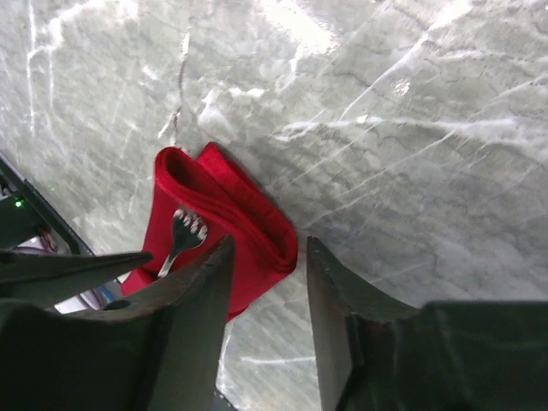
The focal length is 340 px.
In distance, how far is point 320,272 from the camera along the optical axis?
101 mm

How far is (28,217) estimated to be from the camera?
1.413 feet

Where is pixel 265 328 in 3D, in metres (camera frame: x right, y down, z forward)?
(-0.009, 0.081, 0.218)

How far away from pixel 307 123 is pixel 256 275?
74 millimetres

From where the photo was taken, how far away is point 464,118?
93mm

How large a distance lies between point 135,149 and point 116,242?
0.487 ft

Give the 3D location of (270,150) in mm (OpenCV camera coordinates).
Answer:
(-4, -23, 143)

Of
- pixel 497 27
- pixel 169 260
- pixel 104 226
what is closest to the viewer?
pixel 497 27

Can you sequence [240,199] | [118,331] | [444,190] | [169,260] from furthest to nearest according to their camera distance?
[169,260]
[240,199]
[444,190]
[118,331]

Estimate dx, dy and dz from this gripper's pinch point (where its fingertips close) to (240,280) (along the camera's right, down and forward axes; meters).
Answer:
(-0.015, 0.020, 0.018)

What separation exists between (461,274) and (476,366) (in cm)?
9.6

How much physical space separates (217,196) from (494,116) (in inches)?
4.35

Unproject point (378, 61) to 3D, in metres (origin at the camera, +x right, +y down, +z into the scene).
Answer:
(0.029, -0.042, 0.099)

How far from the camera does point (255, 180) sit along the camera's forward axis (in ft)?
0.52

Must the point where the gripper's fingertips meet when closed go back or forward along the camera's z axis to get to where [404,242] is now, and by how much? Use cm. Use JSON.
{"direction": "back", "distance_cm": 2.6}

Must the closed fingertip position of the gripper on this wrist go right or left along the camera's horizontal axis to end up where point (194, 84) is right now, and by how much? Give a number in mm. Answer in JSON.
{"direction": "left", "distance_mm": 34}

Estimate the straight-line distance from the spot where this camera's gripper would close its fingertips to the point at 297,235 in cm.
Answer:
1.6

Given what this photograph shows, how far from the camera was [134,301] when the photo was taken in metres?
0.08

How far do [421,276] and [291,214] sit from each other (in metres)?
0.06

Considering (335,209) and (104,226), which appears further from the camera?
(104,226)

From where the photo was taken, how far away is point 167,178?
0.492ft

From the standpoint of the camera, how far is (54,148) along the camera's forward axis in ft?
1.02

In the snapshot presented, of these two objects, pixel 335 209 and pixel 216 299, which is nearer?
pixel 216 299

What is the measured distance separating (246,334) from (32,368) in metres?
0.22

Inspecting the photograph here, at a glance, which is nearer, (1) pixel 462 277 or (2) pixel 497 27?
(2) pixel 497 27

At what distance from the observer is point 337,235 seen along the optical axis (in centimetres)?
14.2

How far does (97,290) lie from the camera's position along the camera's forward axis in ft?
1.45
